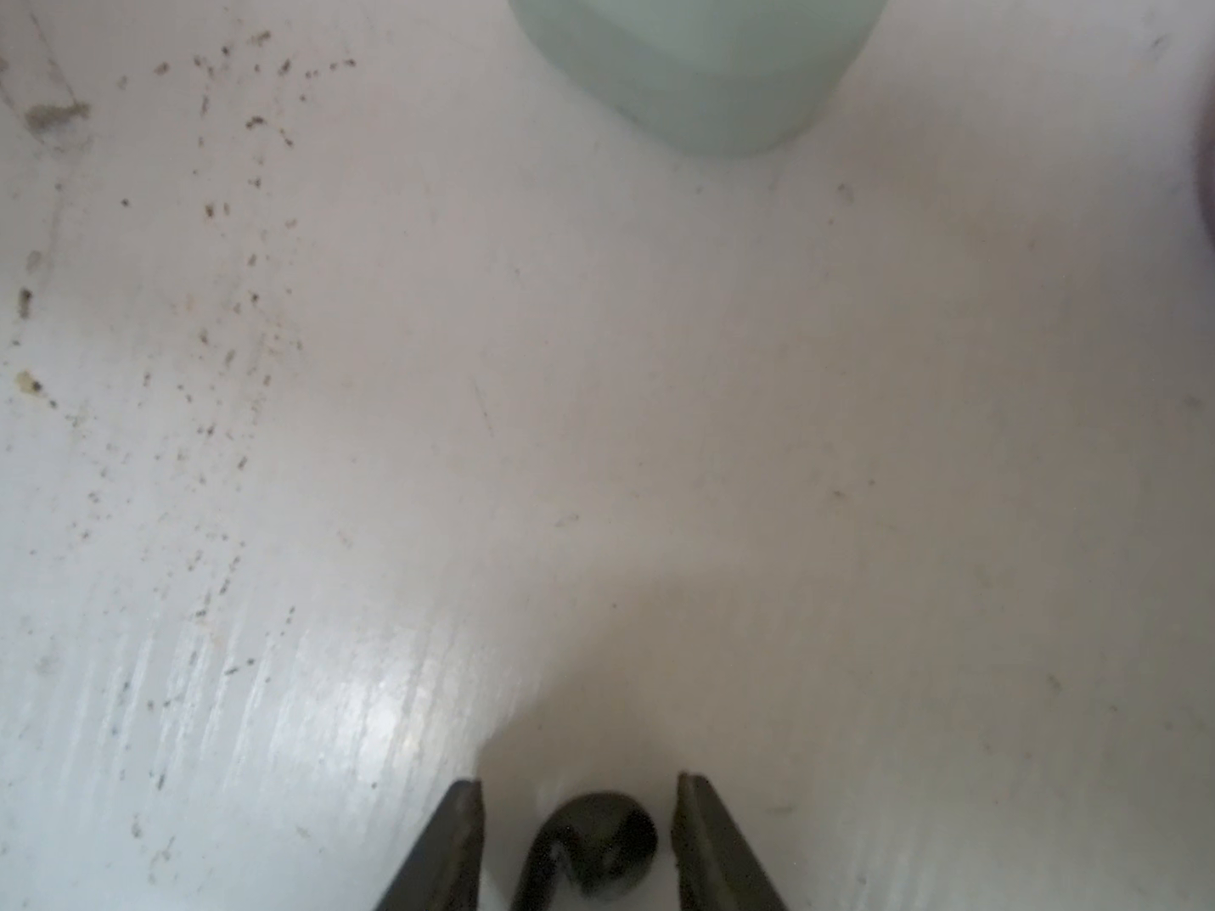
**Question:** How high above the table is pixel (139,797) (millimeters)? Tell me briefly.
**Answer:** It's 0 millimetres up.

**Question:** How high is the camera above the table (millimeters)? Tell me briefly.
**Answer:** It's 97 millimetres up.

